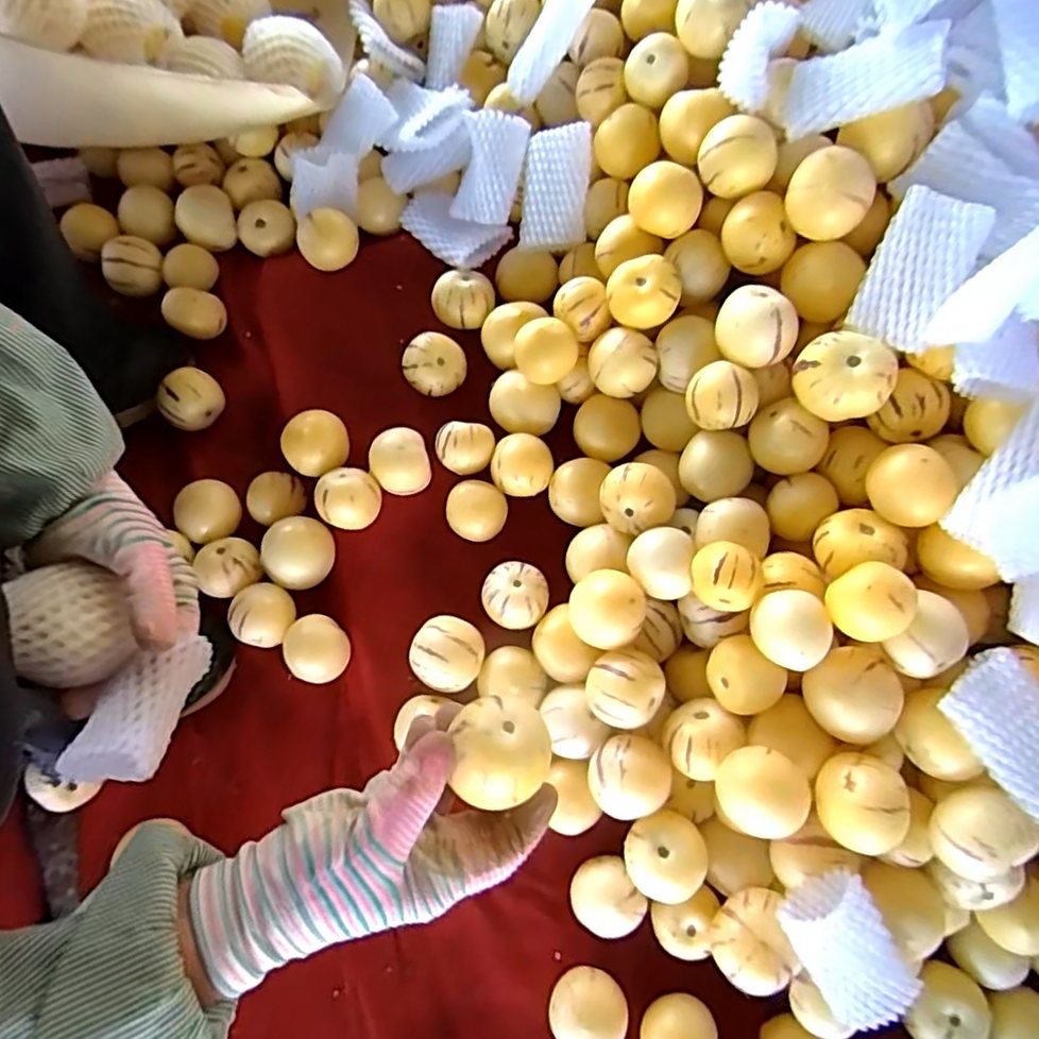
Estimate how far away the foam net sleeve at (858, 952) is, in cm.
39.9
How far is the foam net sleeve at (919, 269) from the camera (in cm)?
40.5
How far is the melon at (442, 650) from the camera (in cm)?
49.0
